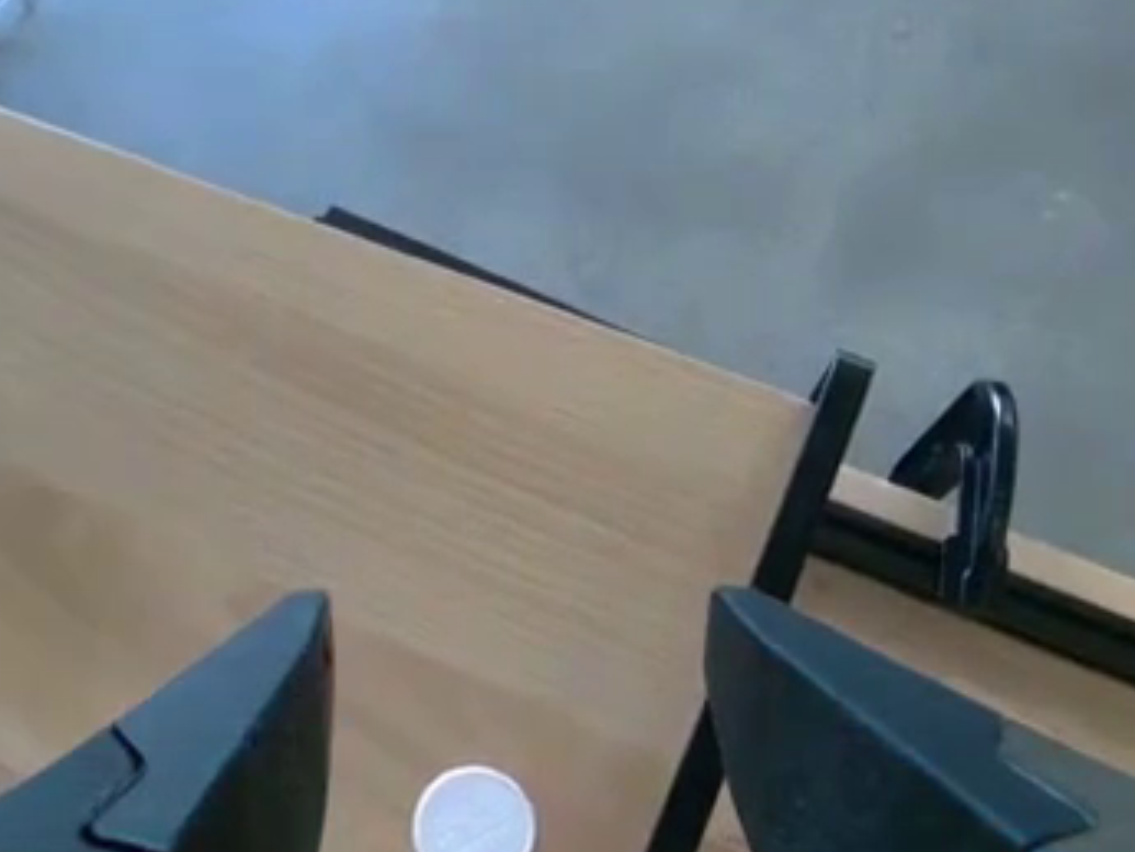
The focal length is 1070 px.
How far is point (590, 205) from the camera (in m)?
1.51
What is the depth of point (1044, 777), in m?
0.07
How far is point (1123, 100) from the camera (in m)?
1.50
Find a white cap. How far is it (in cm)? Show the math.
Location: (475, 824)
Endpoints: (412, 832), (534, 832)
Apparent size = 534 - 412 = 122 px
Actual size ≈ 2.6 cm
Depth = focal length * actual size / apparent size = 1070 * 2.6 / 122 = 22.8 cm
